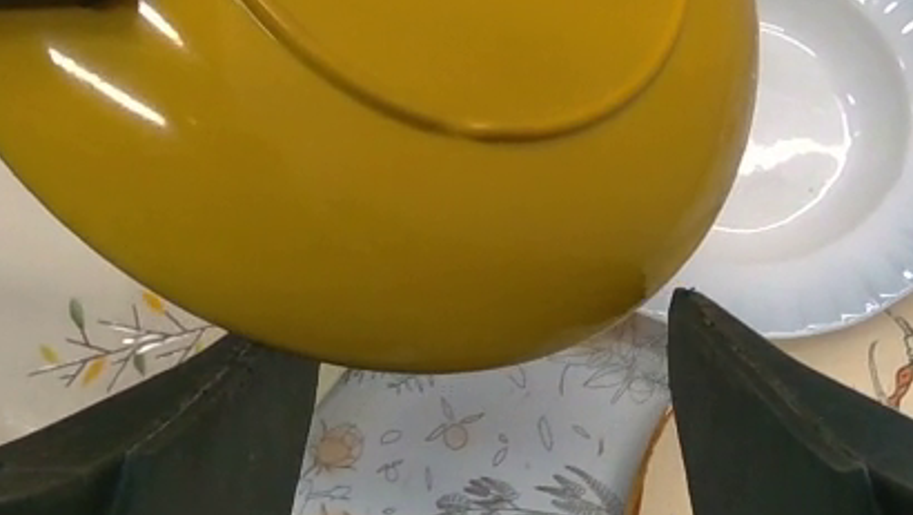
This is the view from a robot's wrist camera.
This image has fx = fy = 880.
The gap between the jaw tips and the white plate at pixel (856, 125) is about 242 mm.
